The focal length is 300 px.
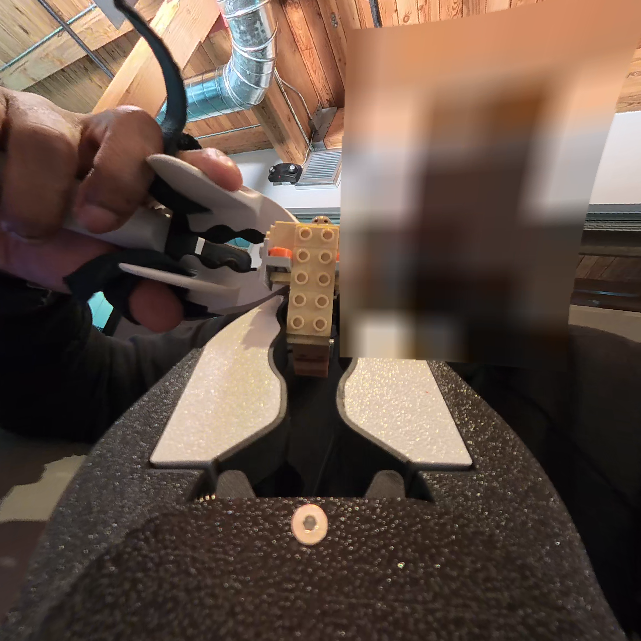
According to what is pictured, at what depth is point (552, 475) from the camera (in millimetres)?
234

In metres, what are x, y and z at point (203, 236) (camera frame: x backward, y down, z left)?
(-0.171, -0.048, 0.069)

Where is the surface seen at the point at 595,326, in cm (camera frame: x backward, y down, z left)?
(-234.4, 5.1, -211.8)

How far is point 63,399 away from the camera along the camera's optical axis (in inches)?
10.91

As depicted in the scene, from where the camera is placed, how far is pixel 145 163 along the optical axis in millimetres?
124

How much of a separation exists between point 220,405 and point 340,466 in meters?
0.263

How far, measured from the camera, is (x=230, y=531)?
47mm

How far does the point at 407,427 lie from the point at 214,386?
50 millimetres

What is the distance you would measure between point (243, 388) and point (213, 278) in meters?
0.098

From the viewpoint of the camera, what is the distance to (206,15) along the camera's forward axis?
166.4 cm

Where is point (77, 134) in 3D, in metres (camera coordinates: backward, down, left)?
(-0.125, -0.079, 0.104)

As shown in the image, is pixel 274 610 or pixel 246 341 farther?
pixel 246 341

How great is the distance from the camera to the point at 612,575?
19.9 centimetres

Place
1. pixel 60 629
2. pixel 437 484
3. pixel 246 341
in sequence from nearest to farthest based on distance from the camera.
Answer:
pixel 60 629 → pixel 437 484 → pixel 246 341

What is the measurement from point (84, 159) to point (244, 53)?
6.974ft

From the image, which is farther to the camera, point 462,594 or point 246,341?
point 246,341

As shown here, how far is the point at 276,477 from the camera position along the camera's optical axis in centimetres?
31.3

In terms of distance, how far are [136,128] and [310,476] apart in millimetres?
309

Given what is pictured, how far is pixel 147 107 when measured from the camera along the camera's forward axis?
4.859 ft

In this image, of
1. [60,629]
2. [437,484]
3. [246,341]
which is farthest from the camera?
[246,341]

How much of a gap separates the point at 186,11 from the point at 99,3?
405 millimetres

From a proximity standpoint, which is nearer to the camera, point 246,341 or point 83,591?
point 83,591

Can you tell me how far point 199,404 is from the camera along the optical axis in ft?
0.242
